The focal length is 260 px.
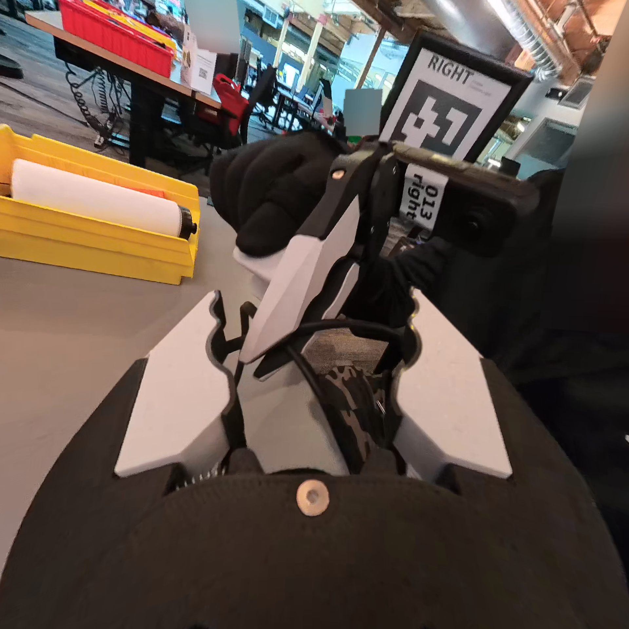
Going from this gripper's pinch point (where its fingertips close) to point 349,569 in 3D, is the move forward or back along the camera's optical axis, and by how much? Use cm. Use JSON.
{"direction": "back", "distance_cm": 11.1}

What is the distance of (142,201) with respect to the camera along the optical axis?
0.403m

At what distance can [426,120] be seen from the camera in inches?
22.96

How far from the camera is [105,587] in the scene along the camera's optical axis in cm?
3.9

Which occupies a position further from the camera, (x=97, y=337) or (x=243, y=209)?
(x=97, y=337)

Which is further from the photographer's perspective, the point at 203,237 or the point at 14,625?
the point at 203,237

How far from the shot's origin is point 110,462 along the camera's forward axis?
0.058m

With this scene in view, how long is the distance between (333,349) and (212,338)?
1.502 meters

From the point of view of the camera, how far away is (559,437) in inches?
10.36

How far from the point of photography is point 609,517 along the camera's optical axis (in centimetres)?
22.1

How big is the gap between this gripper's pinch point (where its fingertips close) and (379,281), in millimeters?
296

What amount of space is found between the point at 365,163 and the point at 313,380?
0.370ft

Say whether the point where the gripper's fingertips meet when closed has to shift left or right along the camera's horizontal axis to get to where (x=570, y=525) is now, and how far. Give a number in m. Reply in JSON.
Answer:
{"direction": "right", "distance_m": 0.047}

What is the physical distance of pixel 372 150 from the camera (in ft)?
0.468

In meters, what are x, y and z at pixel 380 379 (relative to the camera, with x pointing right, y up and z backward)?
(0.135, -0.133, -0.539)

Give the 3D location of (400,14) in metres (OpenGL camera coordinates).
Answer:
(1.600, 5.552, -4.891)

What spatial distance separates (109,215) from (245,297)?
0.778 ft

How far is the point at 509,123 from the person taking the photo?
4.805 metres

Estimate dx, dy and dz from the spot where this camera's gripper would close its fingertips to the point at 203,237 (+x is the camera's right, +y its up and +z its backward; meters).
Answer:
(-0.253, 0.159, -0.449)

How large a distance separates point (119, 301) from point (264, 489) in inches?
17.64

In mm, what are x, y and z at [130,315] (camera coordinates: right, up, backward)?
(-268, -2, -385)

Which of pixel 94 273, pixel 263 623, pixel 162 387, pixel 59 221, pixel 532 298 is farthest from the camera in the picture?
pixel 94 273

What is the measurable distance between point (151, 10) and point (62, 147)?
3414 mm

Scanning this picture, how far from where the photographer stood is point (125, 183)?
49.7cm

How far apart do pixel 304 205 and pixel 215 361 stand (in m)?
0.094

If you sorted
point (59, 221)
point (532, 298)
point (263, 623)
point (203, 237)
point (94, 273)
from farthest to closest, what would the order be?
point (203, 237)
point (94, 273)
point (59, 221)
point (532, 298)
point (263, 623)

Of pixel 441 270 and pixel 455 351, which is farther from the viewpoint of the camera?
pixel 441 270
